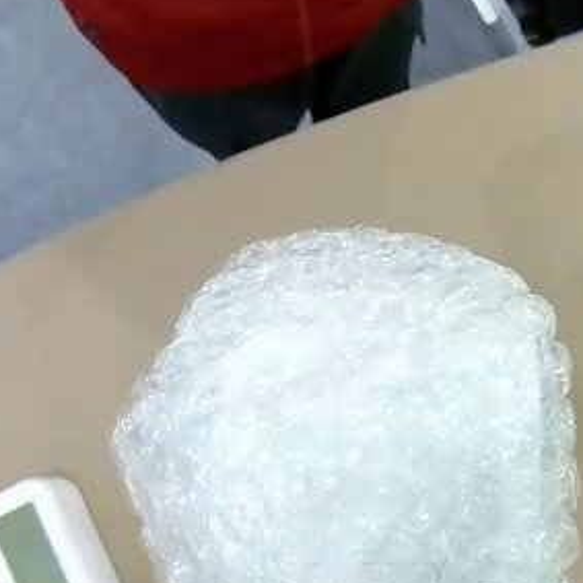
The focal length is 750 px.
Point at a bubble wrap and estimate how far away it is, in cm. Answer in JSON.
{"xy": [345, 441], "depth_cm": 9.6}
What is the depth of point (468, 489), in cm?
9.8
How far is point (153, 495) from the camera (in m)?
0.10
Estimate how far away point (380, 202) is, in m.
0.51
